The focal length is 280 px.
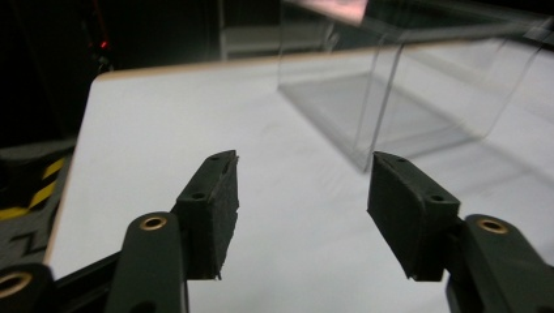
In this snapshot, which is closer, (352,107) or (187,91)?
(352,107)

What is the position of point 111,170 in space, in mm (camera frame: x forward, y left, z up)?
(244, 143, -12)

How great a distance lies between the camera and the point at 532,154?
0.865 ft

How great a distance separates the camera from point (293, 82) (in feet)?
1.126

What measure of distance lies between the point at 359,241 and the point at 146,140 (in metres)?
0.216

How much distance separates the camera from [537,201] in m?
0.217

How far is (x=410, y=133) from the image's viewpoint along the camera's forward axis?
0.285 meters

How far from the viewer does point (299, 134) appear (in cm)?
28.4

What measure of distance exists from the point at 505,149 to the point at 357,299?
0.222 m

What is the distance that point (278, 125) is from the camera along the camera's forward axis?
0.298 metres

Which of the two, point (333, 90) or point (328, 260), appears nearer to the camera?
point (328, 260)

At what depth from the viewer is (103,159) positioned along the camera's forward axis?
25.4cm

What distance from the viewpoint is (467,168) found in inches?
9.66

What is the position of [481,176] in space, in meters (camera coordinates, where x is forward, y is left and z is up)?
(0.238, -0.173, -0.017)

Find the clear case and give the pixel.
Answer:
[399, 98]

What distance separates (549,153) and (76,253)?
1.312ft

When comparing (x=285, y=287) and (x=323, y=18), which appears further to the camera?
(x=323, y=18)

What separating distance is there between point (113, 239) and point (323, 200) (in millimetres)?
151
